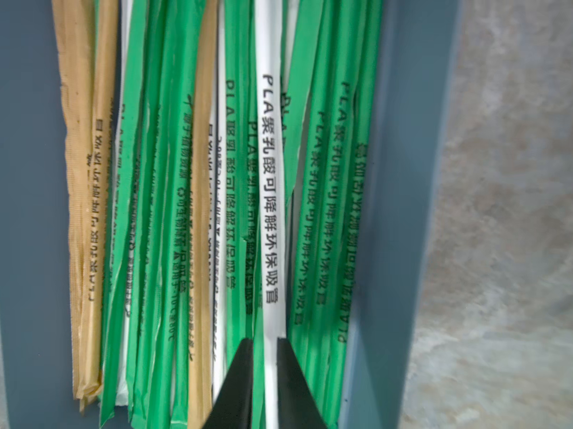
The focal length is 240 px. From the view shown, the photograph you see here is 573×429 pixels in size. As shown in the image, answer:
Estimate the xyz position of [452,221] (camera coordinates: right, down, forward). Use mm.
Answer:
(76, 3, 115)

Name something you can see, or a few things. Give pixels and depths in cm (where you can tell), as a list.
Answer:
- box wall (387, 222)
- white printed straw (270, 186): 10.5 cm

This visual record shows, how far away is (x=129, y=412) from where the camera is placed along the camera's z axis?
0.135 m

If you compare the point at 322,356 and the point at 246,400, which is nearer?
the point at 246,400

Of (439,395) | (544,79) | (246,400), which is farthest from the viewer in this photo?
(439,395)

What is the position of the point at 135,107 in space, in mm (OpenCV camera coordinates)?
(-72, -48, 111)

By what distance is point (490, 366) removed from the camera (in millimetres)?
119

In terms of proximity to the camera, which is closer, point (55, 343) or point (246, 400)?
point (246, 400)

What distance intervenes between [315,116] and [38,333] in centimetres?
17.7

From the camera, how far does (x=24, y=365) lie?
117 mm

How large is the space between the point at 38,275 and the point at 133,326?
0.055 metres

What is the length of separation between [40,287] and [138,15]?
0.451ft

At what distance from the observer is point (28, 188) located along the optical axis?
0.370 ft

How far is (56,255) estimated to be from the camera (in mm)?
127

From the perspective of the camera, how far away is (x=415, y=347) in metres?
0.123

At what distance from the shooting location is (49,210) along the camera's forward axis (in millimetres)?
121

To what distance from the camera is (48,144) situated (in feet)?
0.388

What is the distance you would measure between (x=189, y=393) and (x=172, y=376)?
0.013 meters
